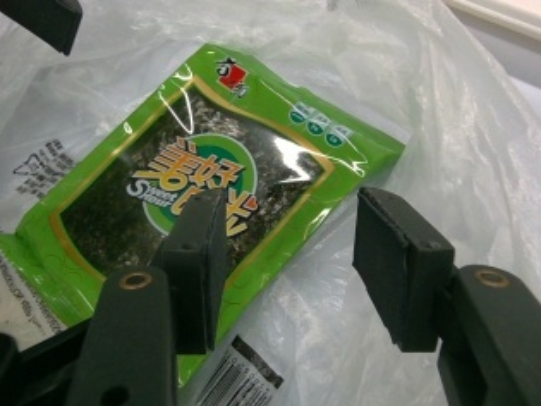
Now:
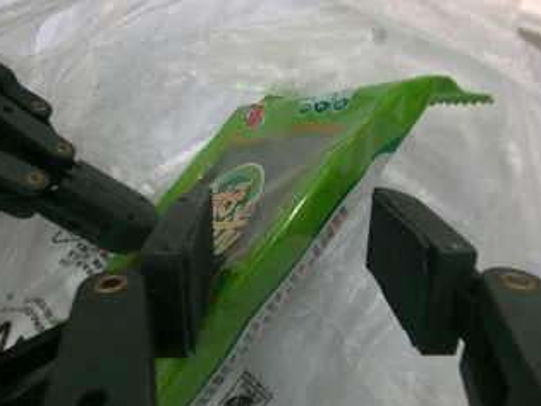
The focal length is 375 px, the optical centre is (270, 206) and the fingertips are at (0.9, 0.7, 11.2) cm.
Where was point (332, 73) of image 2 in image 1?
[289, 37]
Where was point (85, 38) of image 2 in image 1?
out of view
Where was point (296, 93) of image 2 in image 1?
[256, 51]
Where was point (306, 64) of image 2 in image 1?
[266, 25]
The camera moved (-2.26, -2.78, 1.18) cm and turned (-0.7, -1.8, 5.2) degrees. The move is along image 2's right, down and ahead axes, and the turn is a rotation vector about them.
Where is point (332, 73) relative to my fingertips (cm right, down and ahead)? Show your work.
In image 1: (289, 37)
Lens distortion: small
Corrected for the turn = (289, 37) rotated by (0.7, 1.8, -5.2) degrees = (285, 30)
Disparity in x = 285 - 332 = -47 px
Pixels from centre = 285 - 270 = 15 px
Depth = (focal length * move right - pixels from centre * move ahead) / disparity = (375 * (-2.26) - 15 * 1.18) / (-47) = (-847.5 - 17.7) / (-47) = -865.2 / (-47) = 18.4 cm
Right of the camera = (x - centre x) * depth / focal length = (332 - 270) * 18.4 / 375 = 3.0 cm
Down from the camera = (y - centre y) * depth / focal length = (73 - 206) * 18.4 / 375 = -6.5 cm
Offset = (right, down, depth) - fingertips = (3.0, -6.5, 18.4) - (0.9, 0.7, 11.2) = (2.1, -7.2, 7.2) cm
Would closing now pinch that exact spot? no
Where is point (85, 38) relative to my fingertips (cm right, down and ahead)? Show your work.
In image 1: out of view, so can't triangulate
Estimated depth ~ 19.5 cm
Right of the camera ~ -9.8 cm
Down from the camera ~ -8.8 cm
Offset = (right, down, depth) - fingertips = (-9.8, -8.8, 19.5) - (0.9, 0.7, 11.2) = (-10.7, -9.5, 8.3) cm
Would closing now pinch that exact spot? no
